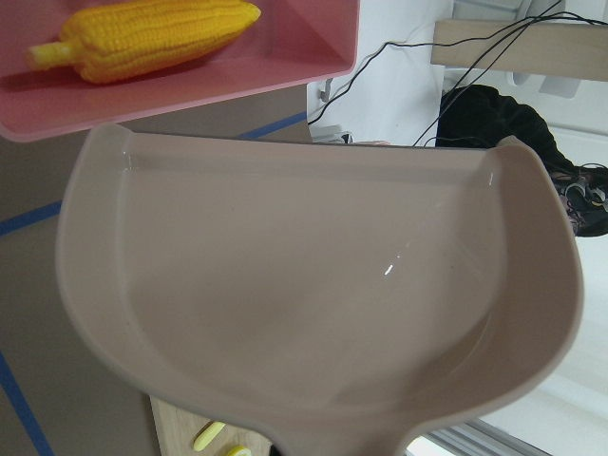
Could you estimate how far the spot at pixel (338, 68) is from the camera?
Roughly 424mm from the viewpoint.
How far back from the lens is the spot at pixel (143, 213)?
251mm from the camera.
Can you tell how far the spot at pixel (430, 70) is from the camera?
That's 1060mm.
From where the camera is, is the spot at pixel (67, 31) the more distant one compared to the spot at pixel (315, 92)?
No.
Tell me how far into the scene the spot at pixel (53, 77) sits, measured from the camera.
It's 315mm away.
